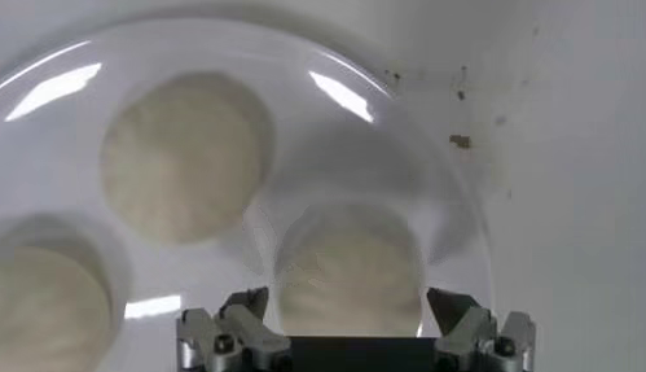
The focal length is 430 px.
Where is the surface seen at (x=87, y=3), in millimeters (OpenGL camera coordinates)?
(-134, 103, -244)

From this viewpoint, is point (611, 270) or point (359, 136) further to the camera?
point (611, 270)

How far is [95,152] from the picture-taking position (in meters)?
0.232

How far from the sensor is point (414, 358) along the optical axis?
15.2 cm

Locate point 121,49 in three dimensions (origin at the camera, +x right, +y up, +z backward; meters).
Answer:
(-0.108, 0.072, -0.228)

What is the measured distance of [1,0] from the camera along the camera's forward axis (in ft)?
0.778

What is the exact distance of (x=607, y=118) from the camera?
289mm

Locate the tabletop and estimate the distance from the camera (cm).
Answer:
(461, 141), 27.2 cm

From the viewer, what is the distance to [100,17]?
9.62 inches

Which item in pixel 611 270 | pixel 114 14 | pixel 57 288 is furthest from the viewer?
pixel 611 270

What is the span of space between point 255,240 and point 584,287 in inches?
8.70

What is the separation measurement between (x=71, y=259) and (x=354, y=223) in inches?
6.02

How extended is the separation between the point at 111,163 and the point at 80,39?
0.067 meters

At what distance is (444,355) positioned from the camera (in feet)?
0.483

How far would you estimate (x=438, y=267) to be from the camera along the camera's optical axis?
0.848ft

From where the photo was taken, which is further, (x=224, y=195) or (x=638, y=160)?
(x=638, y=160)

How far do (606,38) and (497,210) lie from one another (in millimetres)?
147

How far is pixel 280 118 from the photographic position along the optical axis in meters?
0.247
